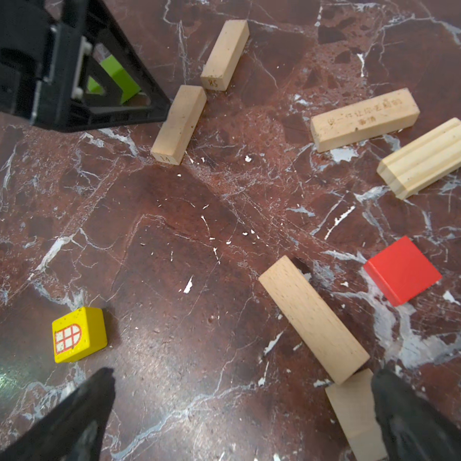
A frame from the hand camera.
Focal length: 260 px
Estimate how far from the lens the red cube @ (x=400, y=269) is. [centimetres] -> Close to 16.1 centimetres.
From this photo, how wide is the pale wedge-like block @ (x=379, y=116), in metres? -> 0.028 metres
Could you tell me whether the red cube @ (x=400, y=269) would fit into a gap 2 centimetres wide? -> no
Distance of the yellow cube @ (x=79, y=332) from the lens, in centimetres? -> 18.9 centimetres or so.
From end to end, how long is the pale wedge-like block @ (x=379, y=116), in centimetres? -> 8.0 centimetres.
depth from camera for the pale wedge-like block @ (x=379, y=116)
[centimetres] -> Looks like 20.0 centimetres.
